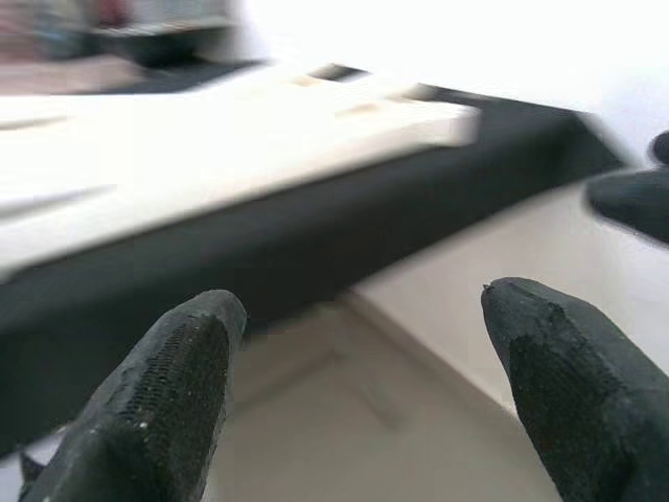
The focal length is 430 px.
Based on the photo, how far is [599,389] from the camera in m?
0.063

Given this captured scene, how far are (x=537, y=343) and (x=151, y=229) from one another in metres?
0.351

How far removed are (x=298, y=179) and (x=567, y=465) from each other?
0.372 meters

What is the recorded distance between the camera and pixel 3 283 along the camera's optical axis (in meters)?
0.312

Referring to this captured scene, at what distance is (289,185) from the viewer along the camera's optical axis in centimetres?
41.5

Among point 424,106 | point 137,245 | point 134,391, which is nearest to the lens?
point 134,391

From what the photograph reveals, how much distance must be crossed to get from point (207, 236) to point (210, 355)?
0.957ft

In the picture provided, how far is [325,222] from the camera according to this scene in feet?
1.271

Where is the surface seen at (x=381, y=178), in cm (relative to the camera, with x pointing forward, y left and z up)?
(43.8, -4.4, 7.6)

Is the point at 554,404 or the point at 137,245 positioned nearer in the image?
the point at 554,404

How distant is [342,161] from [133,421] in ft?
1.291

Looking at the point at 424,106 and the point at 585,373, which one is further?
the point at 424,106

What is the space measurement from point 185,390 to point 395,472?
0.933 meters

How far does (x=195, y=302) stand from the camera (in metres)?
0.088

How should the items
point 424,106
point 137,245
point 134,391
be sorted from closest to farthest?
point 134,391
point 137,245
point 424,106

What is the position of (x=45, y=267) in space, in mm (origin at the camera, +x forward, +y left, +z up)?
(327, 227, -11)

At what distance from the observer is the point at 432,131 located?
1.549 feet

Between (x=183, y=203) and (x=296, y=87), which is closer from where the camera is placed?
(x=183, y=203)

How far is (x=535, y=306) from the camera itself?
0.081 m

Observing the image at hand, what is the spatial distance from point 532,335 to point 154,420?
0.065 metres

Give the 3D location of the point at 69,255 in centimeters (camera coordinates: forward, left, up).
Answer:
(33.8, 21.6, -0.2)

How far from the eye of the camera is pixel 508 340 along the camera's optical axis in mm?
86

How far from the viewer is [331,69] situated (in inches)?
27.51
